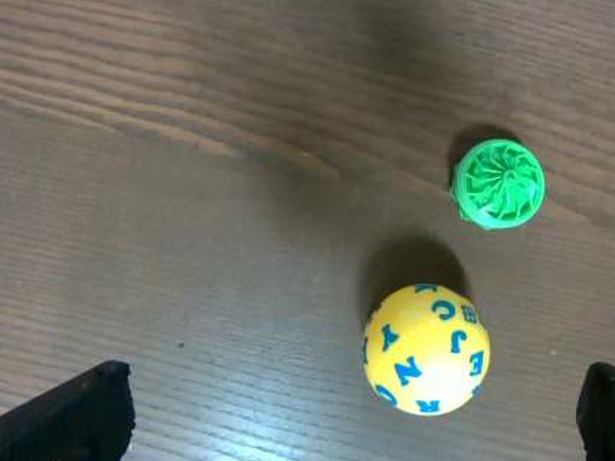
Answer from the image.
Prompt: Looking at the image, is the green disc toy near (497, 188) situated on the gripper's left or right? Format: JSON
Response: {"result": "right"}

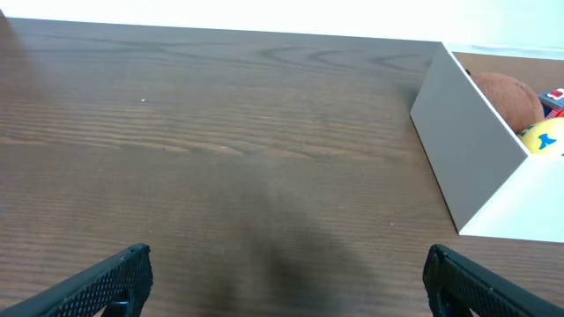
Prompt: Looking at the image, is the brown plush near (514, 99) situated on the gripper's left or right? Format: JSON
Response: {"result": "right"}

